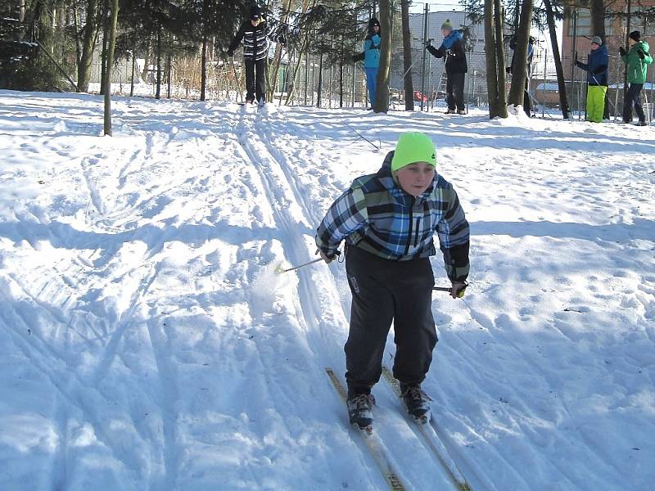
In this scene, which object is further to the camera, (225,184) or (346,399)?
(225,184)

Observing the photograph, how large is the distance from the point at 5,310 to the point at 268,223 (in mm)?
3041

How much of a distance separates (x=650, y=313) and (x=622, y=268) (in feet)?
3.23

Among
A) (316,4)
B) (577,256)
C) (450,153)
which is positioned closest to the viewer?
(577,256)

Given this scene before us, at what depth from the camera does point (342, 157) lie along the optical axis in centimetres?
1054

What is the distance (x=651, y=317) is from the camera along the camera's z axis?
508 cm

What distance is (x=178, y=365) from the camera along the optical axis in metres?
4.27

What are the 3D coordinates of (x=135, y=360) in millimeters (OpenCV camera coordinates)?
(-1200, 719, 4293)

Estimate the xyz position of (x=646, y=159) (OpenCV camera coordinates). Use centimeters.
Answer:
(512, -139, 1103)

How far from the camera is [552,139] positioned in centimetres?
1264

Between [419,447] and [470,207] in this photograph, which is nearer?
[419,447]

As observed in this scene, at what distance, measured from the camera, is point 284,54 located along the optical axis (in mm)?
29766

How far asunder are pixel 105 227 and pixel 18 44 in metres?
16.8

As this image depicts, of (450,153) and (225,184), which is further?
(450,153)

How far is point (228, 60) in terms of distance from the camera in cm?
2736

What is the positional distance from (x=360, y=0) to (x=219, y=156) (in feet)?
55.3

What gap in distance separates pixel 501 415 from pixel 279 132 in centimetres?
977

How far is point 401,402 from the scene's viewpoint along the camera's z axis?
401cm

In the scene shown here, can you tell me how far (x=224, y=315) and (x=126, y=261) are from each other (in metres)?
1.42

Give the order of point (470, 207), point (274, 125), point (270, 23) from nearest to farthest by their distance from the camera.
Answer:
point (470, 207) < point (274, 125) < point (270, 23)

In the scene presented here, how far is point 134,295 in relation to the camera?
5.32 metres

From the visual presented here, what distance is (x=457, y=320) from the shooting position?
17.0 ft

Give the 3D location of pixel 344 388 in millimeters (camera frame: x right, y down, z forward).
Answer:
(100, 854, 4105)
